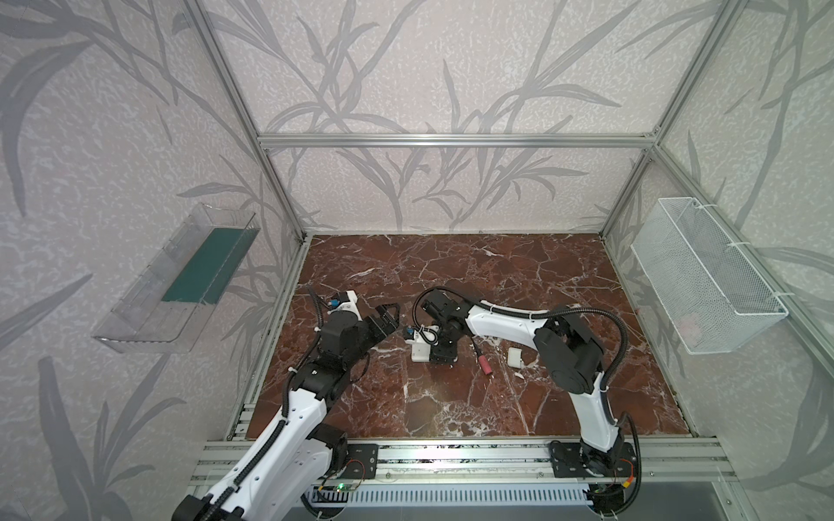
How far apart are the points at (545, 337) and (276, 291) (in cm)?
96.4
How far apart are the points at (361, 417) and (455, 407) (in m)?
0.246
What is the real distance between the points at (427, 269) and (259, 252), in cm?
55.0
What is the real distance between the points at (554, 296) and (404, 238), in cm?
58.3
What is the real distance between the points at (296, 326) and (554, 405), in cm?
78.4
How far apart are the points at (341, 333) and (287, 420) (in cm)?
15.7
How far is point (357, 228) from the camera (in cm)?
128.1
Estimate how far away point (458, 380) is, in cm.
88.8
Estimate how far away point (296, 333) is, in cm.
98.3
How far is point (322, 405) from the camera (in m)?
0.546
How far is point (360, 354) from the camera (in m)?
0.669
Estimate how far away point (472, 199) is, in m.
1.183
